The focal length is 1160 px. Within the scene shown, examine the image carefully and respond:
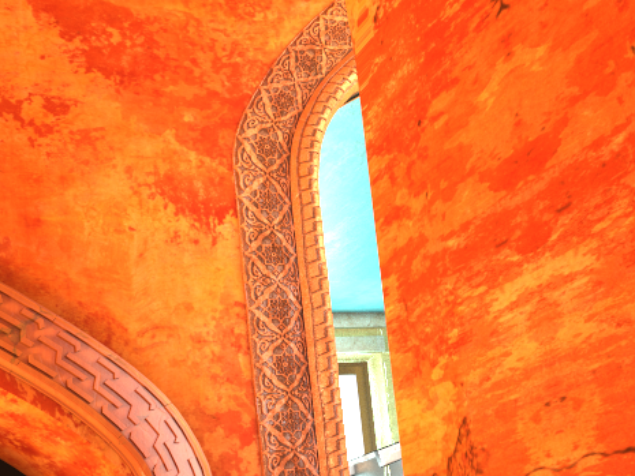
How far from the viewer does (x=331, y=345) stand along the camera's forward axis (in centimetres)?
446

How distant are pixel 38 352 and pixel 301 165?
1.12 m

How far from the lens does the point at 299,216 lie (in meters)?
4.61

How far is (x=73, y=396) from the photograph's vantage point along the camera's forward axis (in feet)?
13.6

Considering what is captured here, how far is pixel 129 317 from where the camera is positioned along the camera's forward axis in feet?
14.2

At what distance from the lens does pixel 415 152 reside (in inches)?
86.8

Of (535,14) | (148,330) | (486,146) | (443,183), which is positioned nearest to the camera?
(535,14)

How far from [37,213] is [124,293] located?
0.36 m

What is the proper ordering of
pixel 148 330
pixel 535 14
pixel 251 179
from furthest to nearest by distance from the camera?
1. pixel 251 179
2. pixel 148 330
3. pixel 535 14

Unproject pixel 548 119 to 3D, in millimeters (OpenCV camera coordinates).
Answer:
(332, -186, 1799)

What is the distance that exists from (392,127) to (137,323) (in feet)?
7.30

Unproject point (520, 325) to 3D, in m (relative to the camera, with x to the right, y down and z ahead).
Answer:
(0.30, 0.13, 1.85)

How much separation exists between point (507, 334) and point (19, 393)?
8.42ft

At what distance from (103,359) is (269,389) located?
544 mm

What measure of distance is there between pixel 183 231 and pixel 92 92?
547 mm

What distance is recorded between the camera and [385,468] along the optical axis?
380 inches

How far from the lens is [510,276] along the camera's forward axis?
6.19ft

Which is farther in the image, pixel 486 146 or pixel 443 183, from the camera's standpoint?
pixel 443 183

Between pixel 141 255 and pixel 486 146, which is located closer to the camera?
pixel 486 146

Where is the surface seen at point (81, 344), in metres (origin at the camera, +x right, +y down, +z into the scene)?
(-0.72, 0.36, 4.23)

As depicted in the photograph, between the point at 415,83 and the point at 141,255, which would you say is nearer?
the point at 415,83

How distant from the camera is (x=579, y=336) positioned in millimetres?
1698

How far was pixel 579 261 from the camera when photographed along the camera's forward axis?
67.2 inches
